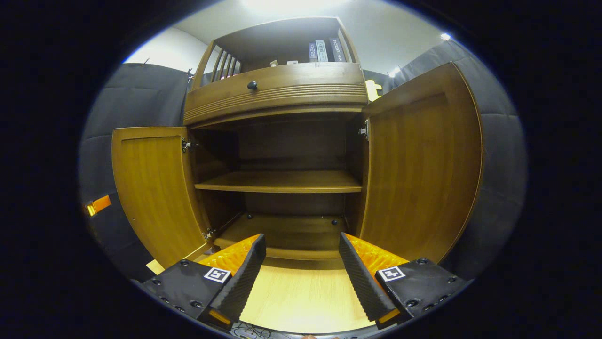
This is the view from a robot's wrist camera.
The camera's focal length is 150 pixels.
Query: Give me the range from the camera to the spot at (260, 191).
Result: 0.388 metres
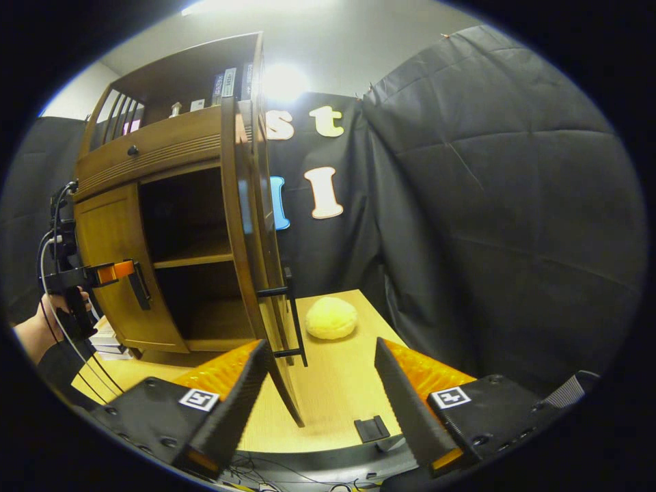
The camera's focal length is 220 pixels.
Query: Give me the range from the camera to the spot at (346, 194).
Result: 1.165 metres
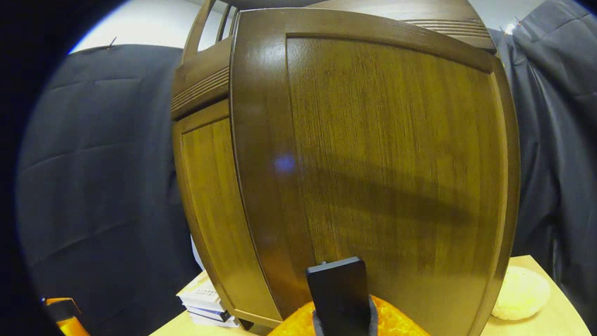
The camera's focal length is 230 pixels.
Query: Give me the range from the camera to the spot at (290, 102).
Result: 0.111 metres
